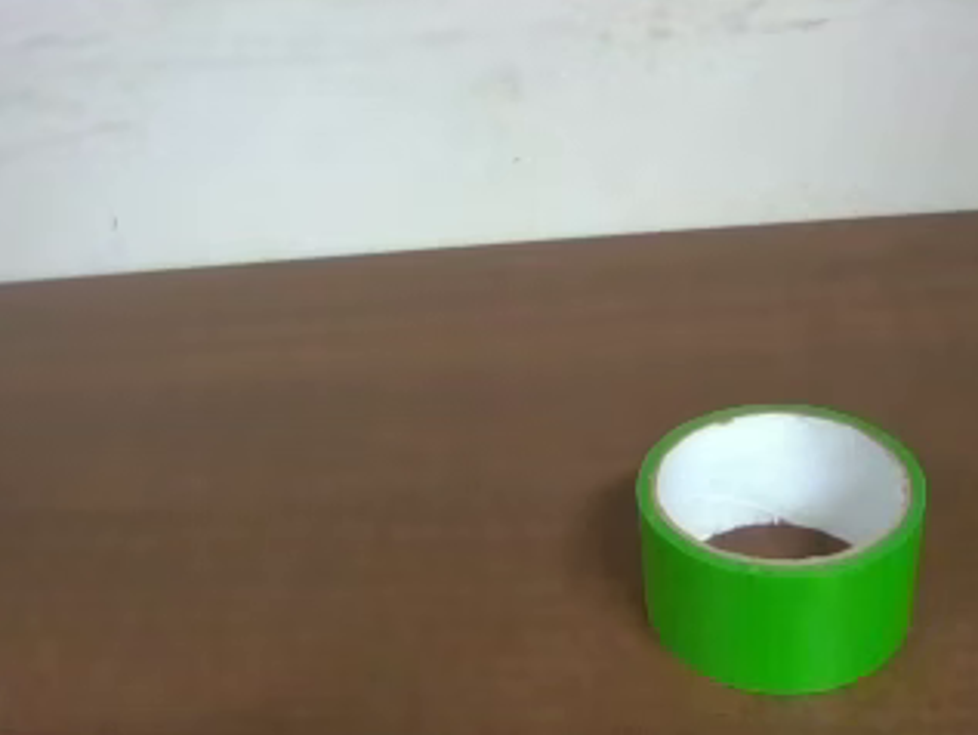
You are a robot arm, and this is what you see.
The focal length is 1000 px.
the green tape roll at x=785, y=625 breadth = 8 cm
